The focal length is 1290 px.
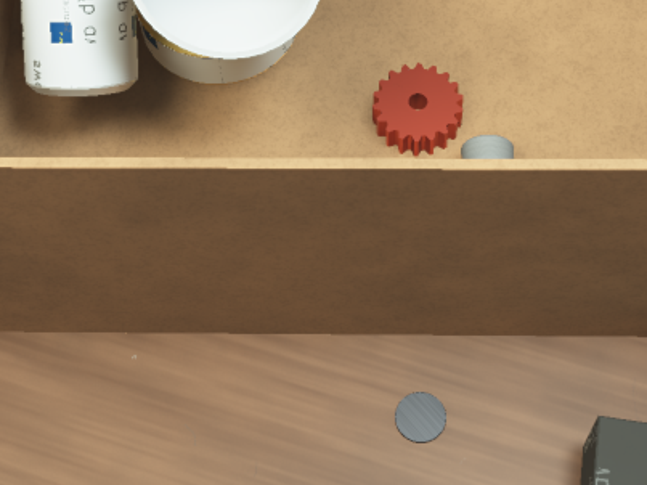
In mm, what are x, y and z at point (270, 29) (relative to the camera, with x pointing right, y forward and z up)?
(-23, 545, 91)

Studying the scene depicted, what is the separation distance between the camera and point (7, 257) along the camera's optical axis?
0.54 m

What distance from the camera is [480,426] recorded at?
593mm

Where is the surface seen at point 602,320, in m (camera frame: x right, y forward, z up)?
(0.127, 0.589, -0.035)

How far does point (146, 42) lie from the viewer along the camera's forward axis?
669 mm

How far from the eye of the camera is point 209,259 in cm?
53.6

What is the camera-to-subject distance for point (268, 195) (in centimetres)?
47.9

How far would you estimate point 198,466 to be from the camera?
1.938 feet

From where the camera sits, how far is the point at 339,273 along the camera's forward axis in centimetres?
54.6

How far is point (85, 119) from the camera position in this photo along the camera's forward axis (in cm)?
66.4

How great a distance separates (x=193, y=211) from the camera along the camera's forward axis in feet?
1.62
